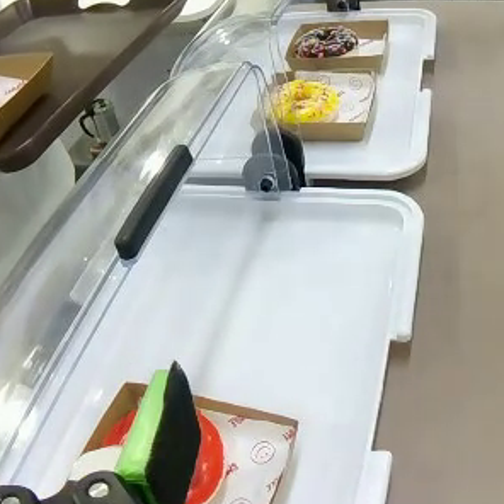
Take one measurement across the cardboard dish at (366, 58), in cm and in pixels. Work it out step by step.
Real size: about 14.9 cm
Edges: (288, 45), (387, 45)
Apparent size = 387 - 288 = 99 px
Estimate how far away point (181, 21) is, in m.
1.222
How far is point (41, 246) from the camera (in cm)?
37.8
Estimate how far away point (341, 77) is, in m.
0.816
